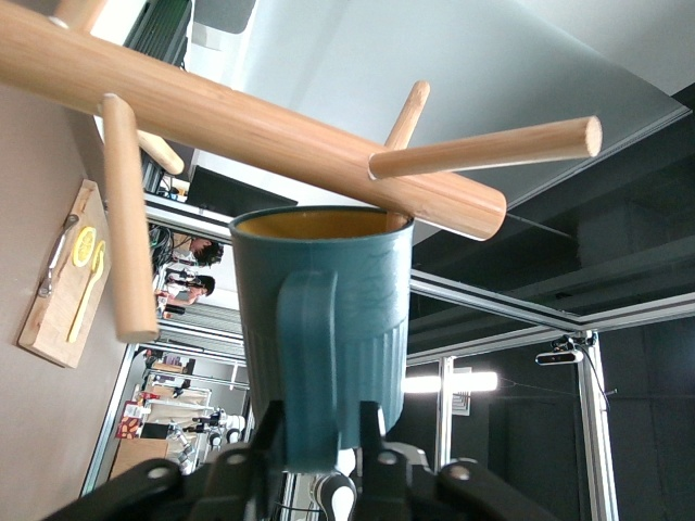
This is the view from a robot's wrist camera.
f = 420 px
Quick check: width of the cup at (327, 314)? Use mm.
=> 60 millimeters
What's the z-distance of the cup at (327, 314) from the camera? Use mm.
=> 125 millimeters
